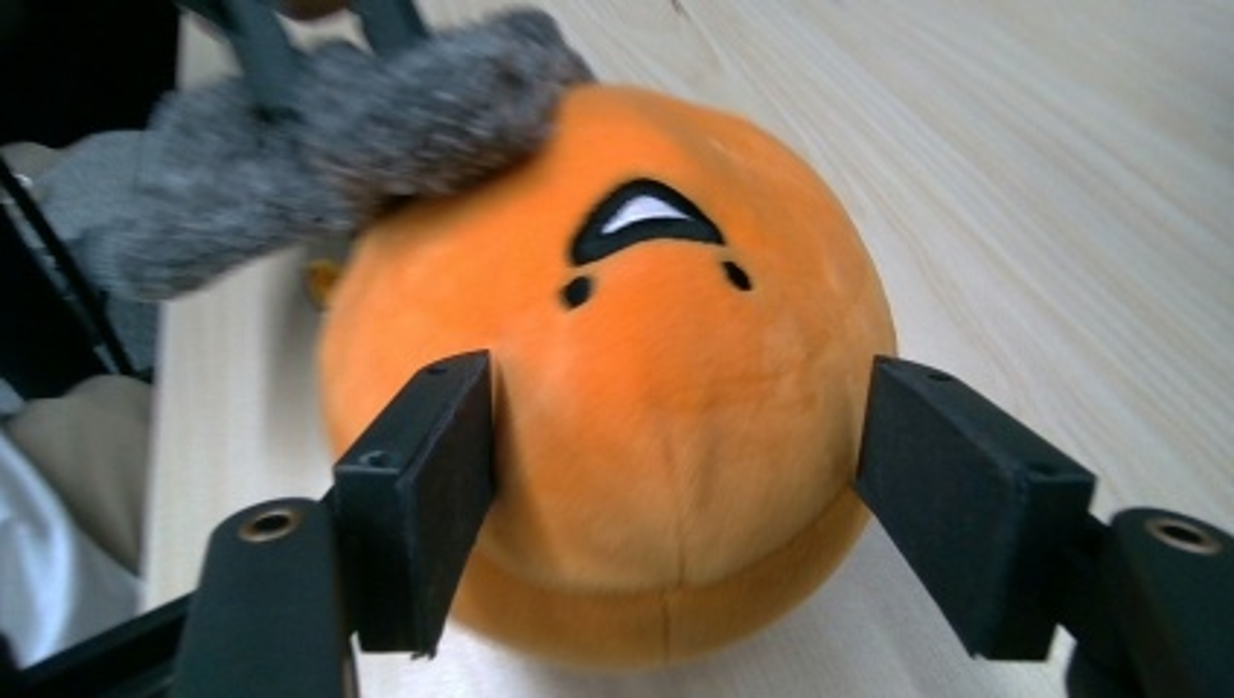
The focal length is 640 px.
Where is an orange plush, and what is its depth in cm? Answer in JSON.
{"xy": [650, 266], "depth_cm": 9.0}
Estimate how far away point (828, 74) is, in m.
0.301
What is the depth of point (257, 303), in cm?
23.1
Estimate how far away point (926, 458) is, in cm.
8.0
